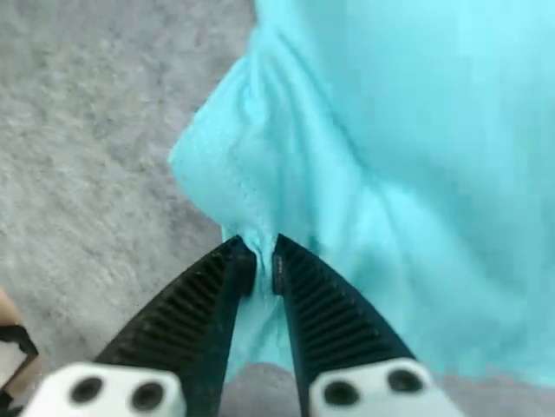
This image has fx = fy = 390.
The 3D distance between point (72, 334) and point (491, 209) comes to 17.9 cm.
From the viewpoint of this photo, point (72, 334) is 18.1 cm away.
Seen from the camera, the teal shirt near (389, 175) lies at a depth of 12.2 cm.
